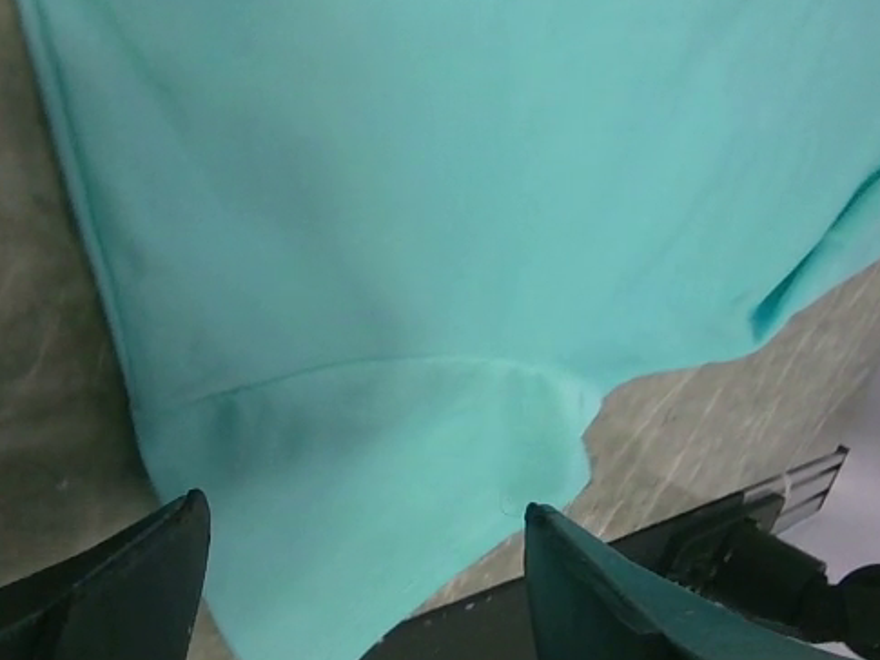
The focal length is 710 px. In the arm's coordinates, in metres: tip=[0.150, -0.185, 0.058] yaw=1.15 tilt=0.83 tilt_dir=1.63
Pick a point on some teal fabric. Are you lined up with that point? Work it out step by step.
Teal fabric: pixel (392, 225)
Where the gripper would land if lowered straight down: (246, 434)
Error right in the image ≈ 0.048 m
Error up in the image ≈ 0.044 m
Image right, in the arm's axes = (cos(yaw), sin(yaw)) = (cos(1.15), sin(1.15)) = (0.408, 0.913)
Image up, in the arm's axes = (-sin(yaw), cos(yaw)) = (-0.913, 0.408)
Move = error right × image right + error up × image up = 0.048 × (0.408, 0.913) + 0.044 × (-0.913, 0.408) = (-0.021, 0.062) m
Goal = tip + move = (0.150, -0.185) + (-0.021, 0.062) = (0.129, -0.123) m
Length of the move = √((-0.021)² + 0.062²) = 0.065 m
Lined up (within 0.02 m)? 0.065 ≥ 0.02, so no
